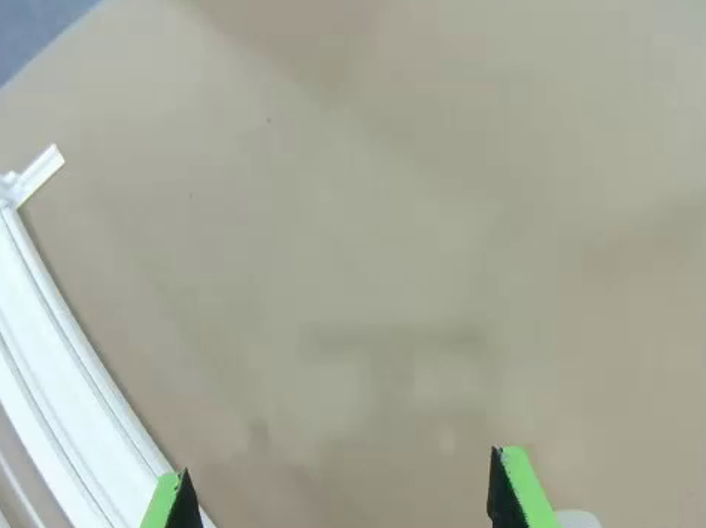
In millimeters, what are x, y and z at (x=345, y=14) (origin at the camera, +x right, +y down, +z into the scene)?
(-3, -141, 283)

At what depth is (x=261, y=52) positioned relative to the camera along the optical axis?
0.927 ft

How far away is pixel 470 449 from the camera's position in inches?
9.05

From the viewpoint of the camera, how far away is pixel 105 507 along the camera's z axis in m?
0.23

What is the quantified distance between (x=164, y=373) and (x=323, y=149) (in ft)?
0.44

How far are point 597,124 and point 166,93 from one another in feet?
0.77

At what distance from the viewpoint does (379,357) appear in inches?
9.54

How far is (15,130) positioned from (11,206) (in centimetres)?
5.3

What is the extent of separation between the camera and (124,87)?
0.29 meters

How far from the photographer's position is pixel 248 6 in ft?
0.95

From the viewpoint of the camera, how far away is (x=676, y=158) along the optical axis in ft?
0.81

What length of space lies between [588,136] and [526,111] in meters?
0.04

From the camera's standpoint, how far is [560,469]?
0.733 feet

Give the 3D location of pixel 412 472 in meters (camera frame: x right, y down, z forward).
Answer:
(0.028, 0.093, 0.230)

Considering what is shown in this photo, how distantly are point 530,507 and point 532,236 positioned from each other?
0.17 meters

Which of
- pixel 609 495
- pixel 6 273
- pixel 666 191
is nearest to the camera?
pixel 609 495

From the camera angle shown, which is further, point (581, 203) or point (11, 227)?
point (11, 227)

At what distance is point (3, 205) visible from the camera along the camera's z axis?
28.0cm

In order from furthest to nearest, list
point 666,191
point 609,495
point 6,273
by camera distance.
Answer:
point 6,273
point 666,191
point 609,495

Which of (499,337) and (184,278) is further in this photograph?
(184,278)

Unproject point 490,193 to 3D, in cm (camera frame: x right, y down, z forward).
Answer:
(6.6, -3.4, 25.3)

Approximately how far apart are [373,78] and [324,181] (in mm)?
63

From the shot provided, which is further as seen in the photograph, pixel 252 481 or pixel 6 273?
pixel 6 273
